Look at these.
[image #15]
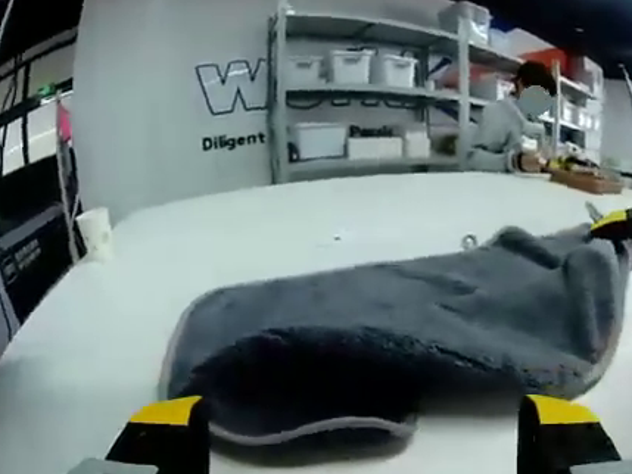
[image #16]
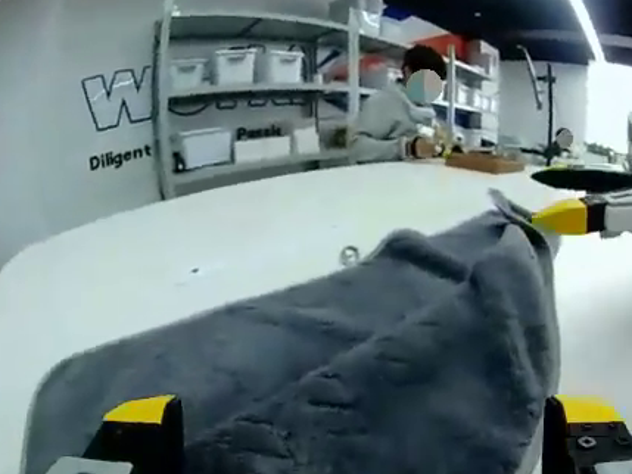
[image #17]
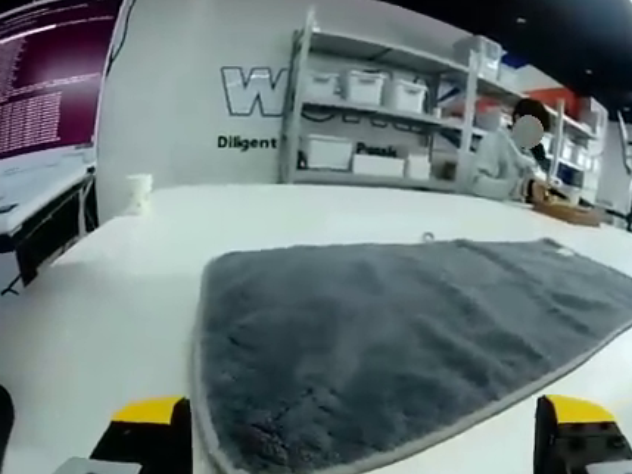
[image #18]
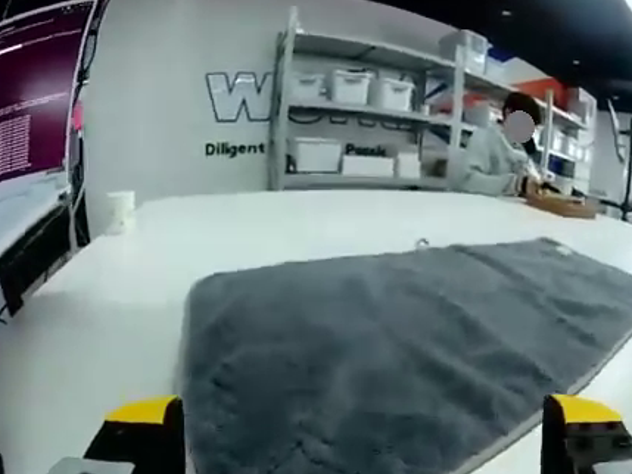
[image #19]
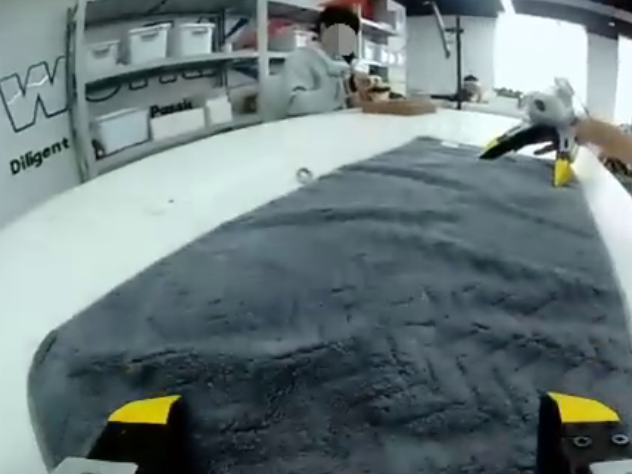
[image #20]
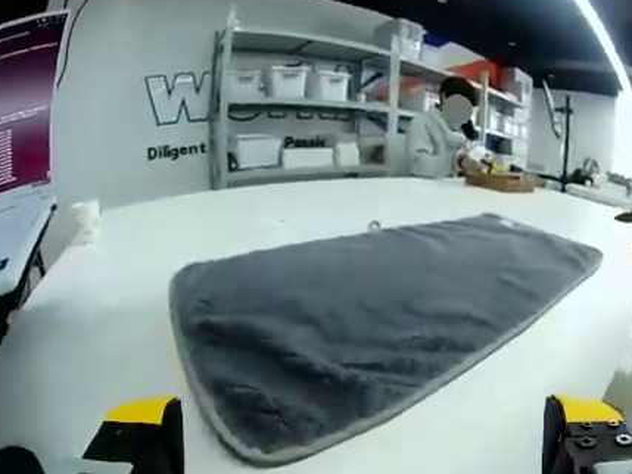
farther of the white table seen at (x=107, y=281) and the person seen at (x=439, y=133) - The person
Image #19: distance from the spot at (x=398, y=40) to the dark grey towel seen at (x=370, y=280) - 547 centimeters
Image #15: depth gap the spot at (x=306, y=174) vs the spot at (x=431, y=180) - 165 centimeters
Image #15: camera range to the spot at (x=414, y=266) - 34 centimeters
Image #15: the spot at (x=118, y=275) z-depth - 40 centimeters
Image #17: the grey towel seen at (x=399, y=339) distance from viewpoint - 23 centimeters
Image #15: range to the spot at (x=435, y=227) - 49 centimeters
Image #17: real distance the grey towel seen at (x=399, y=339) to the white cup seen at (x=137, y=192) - 62 centimeters
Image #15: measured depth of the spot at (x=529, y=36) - 294 centimeters
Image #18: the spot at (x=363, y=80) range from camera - 211 centimeters
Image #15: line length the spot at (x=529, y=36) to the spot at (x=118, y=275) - 502 centimeters
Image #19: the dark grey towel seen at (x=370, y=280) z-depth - 18 centimeters
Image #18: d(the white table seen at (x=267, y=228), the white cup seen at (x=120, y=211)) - 33 centimeters
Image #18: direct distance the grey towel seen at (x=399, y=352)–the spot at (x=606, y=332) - 25 centimeters
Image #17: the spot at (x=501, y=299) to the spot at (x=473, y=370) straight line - 15 centimeters
